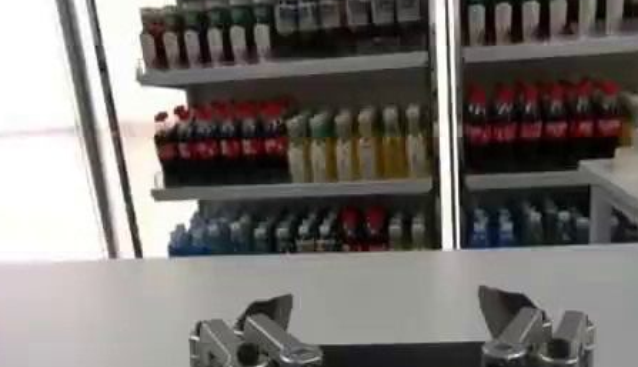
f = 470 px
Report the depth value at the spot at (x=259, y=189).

Looks like 146.3 centimetres.

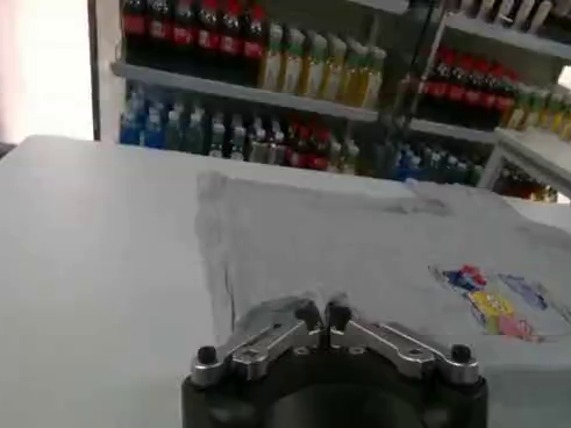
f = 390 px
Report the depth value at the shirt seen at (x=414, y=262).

Looks like 44.8 centimetres.

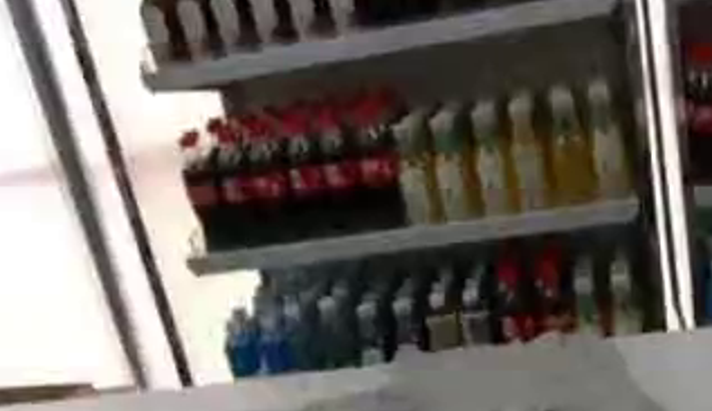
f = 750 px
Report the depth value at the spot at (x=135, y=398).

Looks like 71.0 centimetres.

